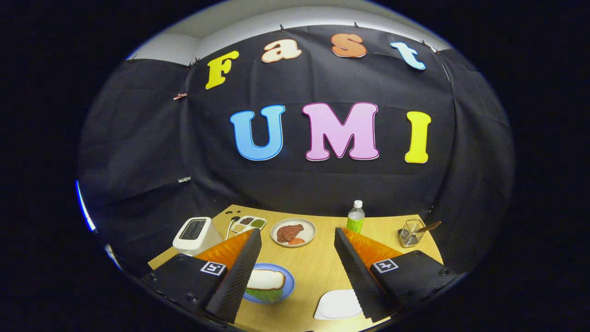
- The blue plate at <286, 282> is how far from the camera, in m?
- I'd estimate 0.352 m.
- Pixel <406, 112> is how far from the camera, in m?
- I'd estimate 0.530 m.
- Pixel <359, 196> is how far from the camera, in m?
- I'd estimate 0.731 m.
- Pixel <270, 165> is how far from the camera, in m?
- I'd estimate 0.795 m.
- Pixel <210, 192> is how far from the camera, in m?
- I'd estimate 0.989 m.
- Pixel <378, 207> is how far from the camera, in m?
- I'd estimate 0.723 m.
